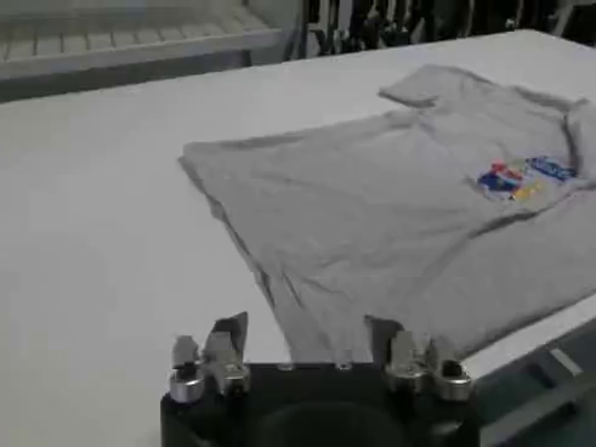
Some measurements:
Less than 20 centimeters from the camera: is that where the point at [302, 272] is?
No.
